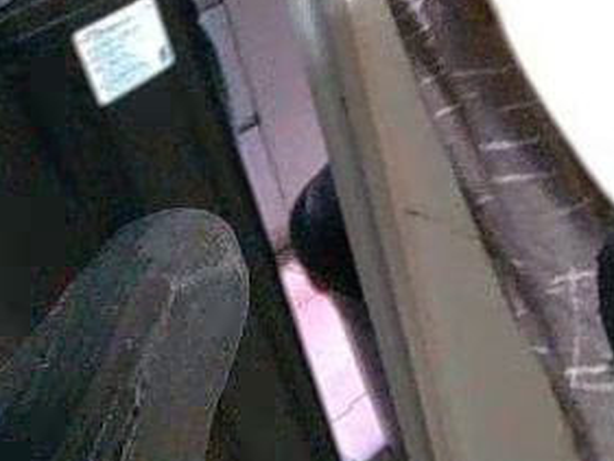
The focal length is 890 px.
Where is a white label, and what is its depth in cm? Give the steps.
Pixel: (123, 51)
Edge pixels: (108, 15), (142, 83)
Size in pixels = √((142 − 108)² + (83 − 15)²) = 76 px
True size ≈ 4.5 cm
Depth = focal length × true size / size in pixels = 890 × 4.5 / 76 = 52.7 cm
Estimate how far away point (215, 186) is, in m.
0.598
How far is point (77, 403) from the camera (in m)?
0.065
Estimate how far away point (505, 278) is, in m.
0.379
